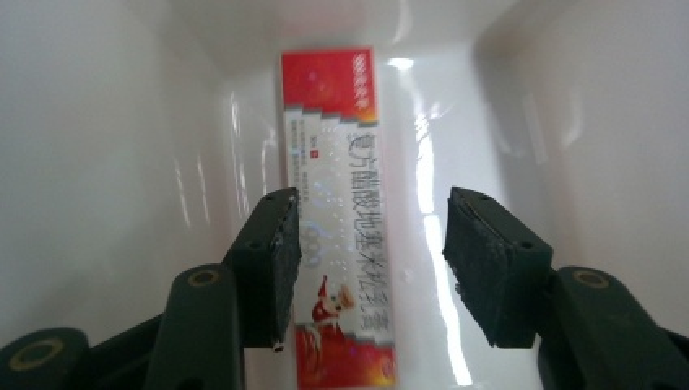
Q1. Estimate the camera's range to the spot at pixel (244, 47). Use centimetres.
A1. Around 15.5 cm.

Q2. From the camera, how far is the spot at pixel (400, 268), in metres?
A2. I'd estimate 0.167 m.

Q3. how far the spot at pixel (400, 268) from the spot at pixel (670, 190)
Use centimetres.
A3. The distance is about 10.3 cm.

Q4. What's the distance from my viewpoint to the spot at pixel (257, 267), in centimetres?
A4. Its depth is about 7.3 cm.

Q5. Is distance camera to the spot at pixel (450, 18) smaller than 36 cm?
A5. yes

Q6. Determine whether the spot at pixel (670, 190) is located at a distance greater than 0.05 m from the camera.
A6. yes

